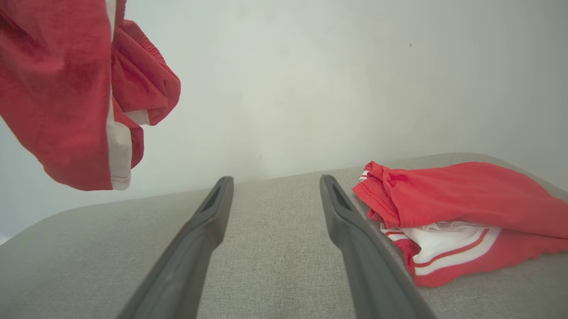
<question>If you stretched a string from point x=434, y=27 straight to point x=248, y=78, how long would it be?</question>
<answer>The actual distance between point x=434, y=27 and point x=248, y=78 is close to 16.1 in.</answer>
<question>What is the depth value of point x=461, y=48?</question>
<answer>Measured from the camera, point x=461, y=48 is 17.7 in away.</answer>
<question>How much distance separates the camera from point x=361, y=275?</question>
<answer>Seen from the camera, point x=361, y=275 lies at a depth of 2.6 in.</answer>
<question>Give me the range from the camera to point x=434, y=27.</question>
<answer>Seen from the camera, point x=434, y=27 lies at a depth of 17.3 in.</answer>
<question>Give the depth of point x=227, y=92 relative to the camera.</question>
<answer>In this image, the depth of point x=227, y=92 is roughly 20.5 in.</answer>
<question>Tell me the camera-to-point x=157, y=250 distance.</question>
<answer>Point x=157, y=250 lies at roughly 11.4 in from the camera.</answer>
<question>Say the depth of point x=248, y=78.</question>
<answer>In camera coordinates, point x=248, y=78 has a depth of 19.9 in.</answer>
